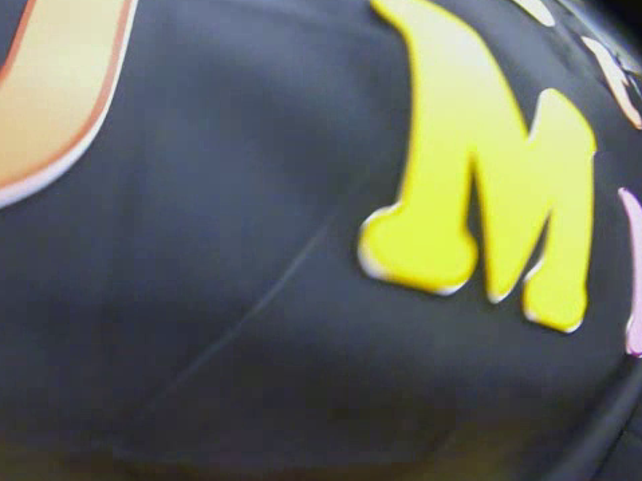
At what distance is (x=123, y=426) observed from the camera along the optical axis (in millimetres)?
231

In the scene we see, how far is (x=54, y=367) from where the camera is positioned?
0.678 feet

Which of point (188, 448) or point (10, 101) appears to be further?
point (188, 448)

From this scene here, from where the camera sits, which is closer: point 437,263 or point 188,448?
point 188,448

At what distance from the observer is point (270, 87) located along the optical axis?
10.62 inches

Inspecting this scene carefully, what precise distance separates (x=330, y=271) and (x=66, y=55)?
225 millimetres

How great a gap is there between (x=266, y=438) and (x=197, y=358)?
0.095 metres

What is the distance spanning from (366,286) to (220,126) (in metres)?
0.150

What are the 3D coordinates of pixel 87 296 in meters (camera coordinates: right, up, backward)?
(-0.132, -0.034, -0.216)

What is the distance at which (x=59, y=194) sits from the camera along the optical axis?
0.208 meters

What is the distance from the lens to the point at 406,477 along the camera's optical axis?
1.230 ft

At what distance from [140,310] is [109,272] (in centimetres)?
3.2

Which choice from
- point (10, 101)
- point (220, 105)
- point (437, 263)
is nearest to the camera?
point (10, 101)

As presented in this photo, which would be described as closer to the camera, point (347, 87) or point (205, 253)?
point (205, 253)

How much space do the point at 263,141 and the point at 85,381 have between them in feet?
0.673

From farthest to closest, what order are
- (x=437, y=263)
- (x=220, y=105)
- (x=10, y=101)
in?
(x=437, y=263) → (x=220, y=105) → (x=10, y=101)

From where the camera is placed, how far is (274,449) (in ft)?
0.940

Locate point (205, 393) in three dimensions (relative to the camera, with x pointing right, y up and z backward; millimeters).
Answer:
(-71, -112, -253)

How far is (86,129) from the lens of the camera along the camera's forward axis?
8.49 inches

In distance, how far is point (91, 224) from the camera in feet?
0.711

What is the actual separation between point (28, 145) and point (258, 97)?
5.68 inches

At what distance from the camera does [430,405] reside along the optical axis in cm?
35.3

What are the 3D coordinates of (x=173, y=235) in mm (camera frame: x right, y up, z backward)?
(-84, 4, -239)
